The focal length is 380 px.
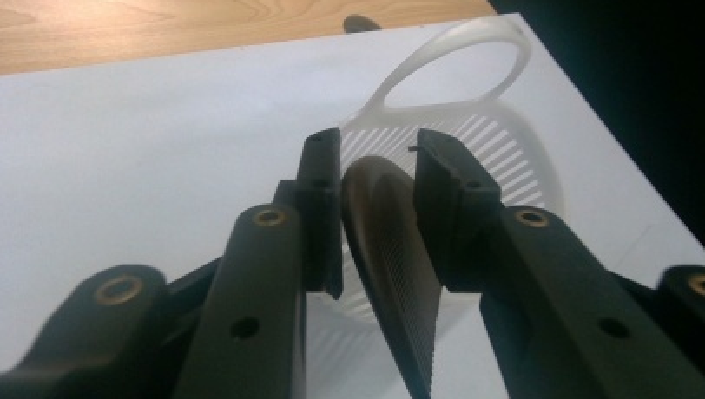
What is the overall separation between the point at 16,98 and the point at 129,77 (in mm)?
55

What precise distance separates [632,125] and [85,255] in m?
0.819

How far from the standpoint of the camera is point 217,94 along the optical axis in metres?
0.246

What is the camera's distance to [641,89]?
0.646 meters

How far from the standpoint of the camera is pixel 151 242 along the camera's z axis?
0.193m

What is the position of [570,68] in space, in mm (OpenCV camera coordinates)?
(400, -240, 683)

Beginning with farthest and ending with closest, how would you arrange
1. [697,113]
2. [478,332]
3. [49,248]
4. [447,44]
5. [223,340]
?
[697,113]
[478,332]
[49,248]
[447,44]
[223,340]

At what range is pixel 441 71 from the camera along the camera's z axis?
1.186 ft

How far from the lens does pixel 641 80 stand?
2.108 feet

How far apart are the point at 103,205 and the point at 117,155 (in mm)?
30

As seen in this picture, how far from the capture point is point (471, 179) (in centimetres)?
8.9

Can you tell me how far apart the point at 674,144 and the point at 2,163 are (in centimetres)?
87.0

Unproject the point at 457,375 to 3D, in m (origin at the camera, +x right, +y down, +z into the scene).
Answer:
(0.065, 0.109, 0.232)

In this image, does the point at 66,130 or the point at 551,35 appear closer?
the point at 66,130

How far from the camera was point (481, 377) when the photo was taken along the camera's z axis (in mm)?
239

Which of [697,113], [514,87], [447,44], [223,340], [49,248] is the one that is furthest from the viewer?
[697,113]

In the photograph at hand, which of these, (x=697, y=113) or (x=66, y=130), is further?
(x=697, y=113)

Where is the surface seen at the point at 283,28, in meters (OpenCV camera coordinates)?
(-0.059, -0.147, 0.322)

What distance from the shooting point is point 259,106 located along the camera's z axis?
0.256 meters

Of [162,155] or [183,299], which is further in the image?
[162,155]

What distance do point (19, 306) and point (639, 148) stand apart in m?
0.836

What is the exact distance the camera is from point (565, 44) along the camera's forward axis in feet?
2.249
